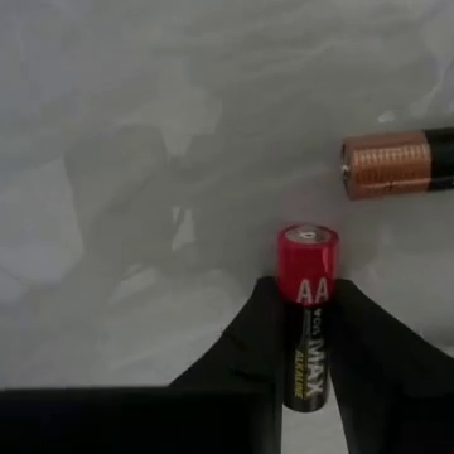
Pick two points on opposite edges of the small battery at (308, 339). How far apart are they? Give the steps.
Physical span ≈ 4.4 cm
Edges: (308, 225), (308, 411)
Span in the image = 411 − 225 = 186 px
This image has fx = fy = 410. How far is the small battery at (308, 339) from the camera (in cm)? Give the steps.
Depth = focal length × physical span / span in the image = 410 × 4.4 / 186 = 9.7 cm
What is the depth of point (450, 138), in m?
0.082
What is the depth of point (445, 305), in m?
0.108
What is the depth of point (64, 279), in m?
0.105
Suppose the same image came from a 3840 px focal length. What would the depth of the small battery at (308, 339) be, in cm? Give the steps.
Depth = focal length × physical span / span in the image = 3840 × 4.4 / 186 = 90.8 cm
